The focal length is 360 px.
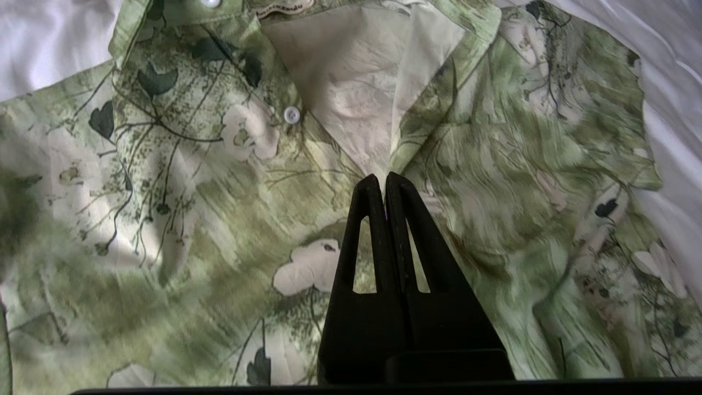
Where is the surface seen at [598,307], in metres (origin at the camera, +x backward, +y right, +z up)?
(-0.280, 0.200, -0.085)

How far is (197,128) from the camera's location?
0.23 meters

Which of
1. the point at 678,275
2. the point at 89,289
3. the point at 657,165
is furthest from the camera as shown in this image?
the point at 657,165

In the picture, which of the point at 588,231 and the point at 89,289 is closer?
the point at 89,289

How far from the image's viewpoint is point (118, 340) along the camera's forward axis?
18.2 centimetres

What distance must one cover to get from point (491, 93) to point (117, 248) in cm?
31.5

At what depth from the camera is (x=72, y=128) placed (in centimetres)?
22.4

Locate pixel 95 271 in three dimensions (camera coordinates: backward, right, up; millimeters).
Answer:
(-195, -142, -39)

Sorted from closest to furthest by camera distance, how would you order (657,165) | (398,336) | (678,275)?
1. (398,336)
2. (678,275)
3. (657,165)

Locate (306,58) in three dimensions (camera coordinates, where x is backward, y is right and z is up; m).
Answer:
(-0.279, -0.034, 0.113)

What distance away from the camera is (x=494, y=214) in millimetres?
267

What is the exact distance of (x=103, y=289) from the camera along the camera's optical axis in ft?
0.64

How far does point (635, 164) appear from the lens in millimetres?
327

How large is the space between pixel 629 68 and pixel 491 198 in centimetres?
25.9

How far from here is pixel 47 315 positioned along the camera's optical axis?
0.18 meters

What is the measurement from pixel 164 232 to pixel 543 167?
0.30 meters

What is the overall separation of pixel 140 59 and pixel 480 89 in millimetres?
260

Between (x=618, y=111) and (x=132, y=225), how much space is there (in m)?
0.44

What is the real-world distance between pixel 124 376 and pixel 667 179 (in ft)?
1.56

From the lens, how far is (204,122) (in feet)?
0.75

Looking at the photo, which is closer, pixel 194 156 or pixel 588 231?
pixel 194 156

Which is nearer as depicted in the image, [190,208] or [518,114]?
[190,208]

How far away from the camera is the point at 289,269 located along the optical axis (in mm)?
211
